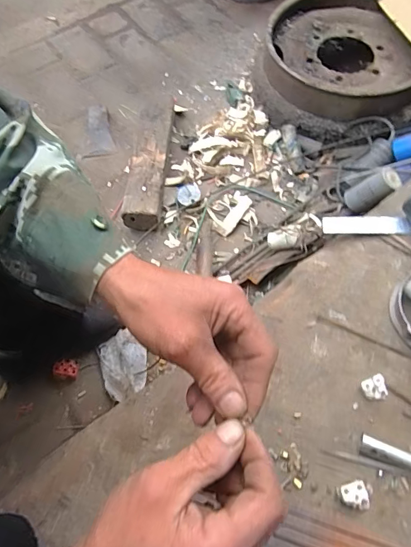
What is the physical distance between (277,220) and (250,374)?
0.656m

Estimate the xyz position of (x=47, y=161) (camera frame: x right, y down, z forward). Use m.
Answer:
(-0.125, -0.090, 0.315)

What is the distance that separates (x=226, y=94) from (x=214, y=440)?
100.8cm

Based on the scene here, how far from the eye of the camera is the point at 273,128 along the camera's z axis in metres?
0.998

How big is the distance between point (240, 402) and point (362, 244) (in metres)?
0.486

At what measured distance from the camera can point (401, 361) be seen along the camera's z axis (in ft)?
1.982

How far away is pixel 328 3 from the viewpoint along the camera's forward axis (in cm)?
102.1

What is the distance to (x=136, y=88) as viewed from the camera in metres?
1.136

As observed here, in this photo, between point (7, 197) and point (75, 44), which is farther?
point (75, 44)

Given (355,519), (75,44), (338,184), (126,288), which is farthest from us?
(75,44)

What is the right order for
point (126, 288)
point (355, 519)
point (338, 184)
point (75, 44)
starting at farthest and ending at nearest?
point (75, 44) → point (338, 184) → point (355, 519) → point (126, 288)

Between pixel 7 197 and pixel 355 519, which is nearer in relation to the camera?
pixel 7 197

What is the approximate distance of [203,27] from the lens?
1256 millimetres

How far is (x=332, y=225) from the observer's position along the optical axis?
0.707 meters

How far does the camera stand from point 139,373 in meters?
0.740

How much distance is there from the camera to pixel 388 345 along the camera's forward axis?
61.4 cm

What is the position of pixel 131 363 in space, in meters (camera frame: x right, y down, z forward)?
(-0.130, 0.152, 0.749)

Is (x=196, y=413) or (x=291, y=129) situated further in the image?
(x=291, y=129)

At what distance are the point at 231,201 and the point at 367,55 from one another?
0.649m

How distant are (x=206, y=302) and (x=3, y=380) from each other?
64.1cm

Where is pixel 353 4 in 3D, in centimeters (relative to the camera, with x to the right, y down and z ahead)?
(39.5, -72.3, 101.7)

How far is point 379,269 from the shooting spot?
66.5cm

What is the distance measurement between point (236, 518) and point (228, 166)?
81.2cm
